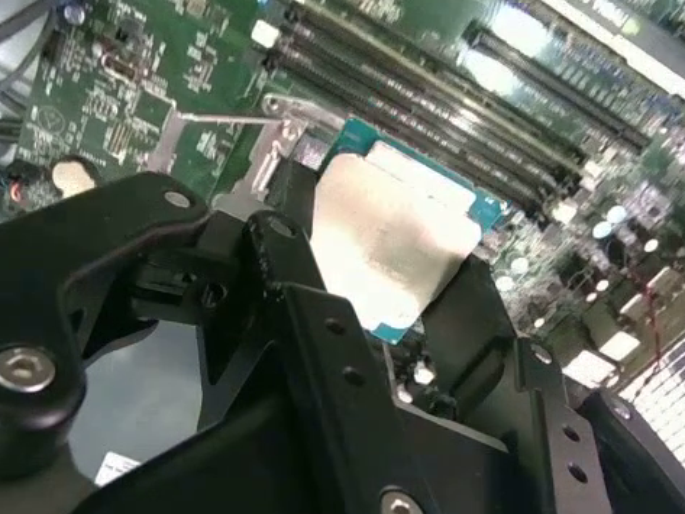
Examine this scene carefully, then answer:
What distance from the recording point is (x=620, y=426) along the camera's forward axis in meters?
0.105

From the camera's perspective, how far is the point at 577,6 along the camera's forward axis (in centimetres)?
16.2

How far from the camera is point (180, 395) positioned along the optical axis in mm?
273

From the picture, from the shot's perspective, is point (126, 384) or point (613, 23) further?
point (126, 384)

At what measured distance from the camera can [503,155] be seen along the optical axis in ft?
0.848

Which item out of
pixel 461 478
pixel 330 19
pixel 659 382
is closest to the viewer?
pixel 461 478

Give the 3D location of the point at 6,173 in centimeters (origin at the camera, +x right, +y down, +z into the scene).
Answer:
(-15.3, -3.8, 26.0)

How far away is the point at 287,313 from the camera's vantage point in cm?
8.6

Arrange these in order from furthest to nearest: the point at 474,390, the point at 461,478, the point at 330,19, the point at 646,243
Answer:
the point at 646,243 → the point at 330,19 → the point at 474,390 → the point at 461,478

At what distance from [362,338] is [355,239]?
0.052m

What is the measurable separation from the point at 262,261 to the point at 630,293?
0.791 ft

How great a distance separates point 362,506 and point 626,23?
0.162m

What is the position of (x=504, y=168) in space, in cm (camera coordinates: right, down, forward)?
(7.4, -4.0, 26.2)

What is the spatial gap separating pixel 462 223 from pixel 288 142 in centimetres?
13.7

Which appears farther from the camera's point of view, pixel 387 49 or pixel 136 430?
pixel 136 430

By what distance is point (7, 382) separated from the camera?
0.058 meters

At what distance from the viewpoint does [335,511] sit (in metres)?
0.061

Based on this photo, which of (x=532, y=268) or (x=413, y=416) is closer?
(x=413, y=416)

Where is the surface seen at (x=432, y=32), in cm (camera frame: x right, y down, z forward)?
(3.7, -9.2, 23.5)

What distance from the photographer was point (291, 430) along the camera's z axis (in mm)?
76

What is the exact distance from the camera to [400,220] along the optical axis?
136mm

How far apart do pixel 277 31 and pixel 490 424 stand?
0.174 meters

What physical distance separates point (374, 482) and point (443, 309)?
86 mm
